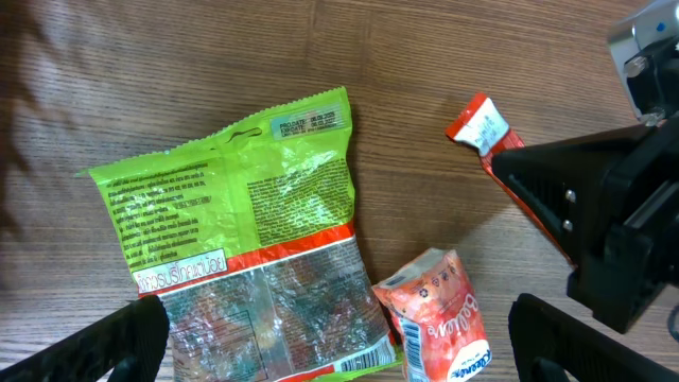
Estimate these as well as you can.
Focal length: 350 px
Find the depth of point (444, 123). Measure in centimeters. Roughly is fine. 23
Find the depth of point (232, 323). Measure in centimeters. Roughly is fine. 18
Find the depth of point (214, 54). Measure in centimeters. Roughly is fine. 21
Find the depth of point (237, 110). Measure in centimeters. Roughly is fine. 21
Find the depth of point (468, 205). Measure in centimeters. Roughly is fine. 24
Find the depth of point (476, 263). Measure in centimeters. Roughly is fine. 24
